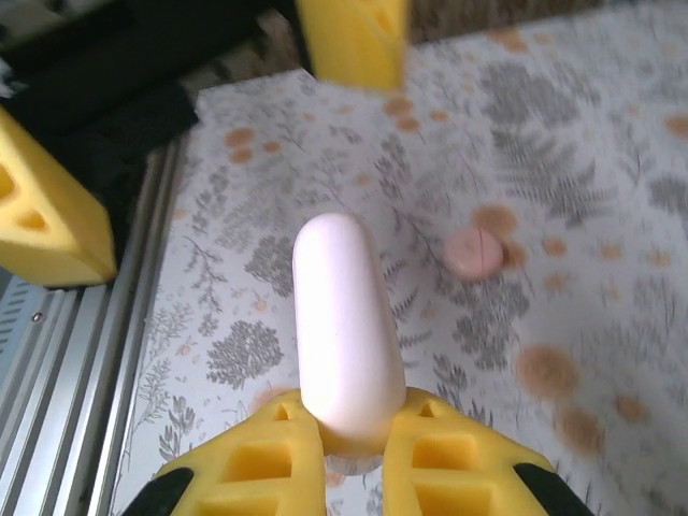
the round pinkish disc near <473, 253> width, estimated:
2 in
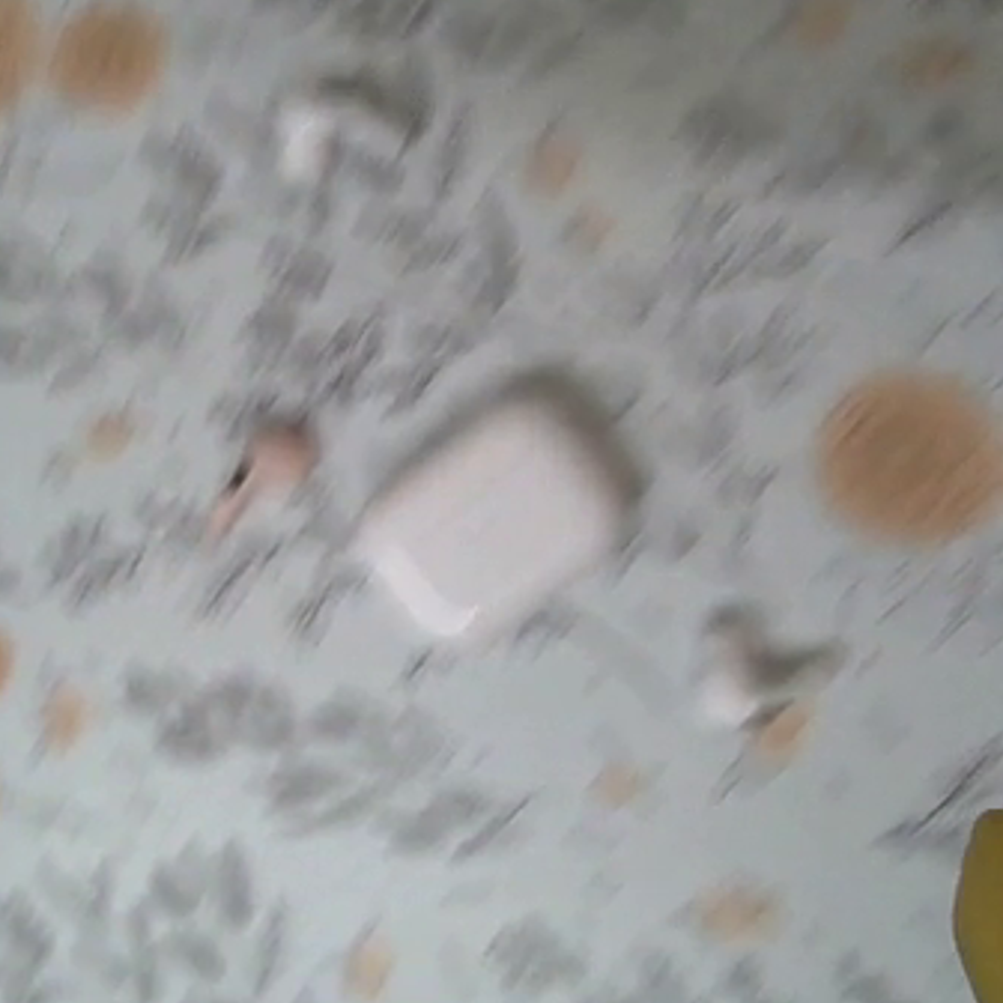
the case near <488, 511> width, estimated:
2 in
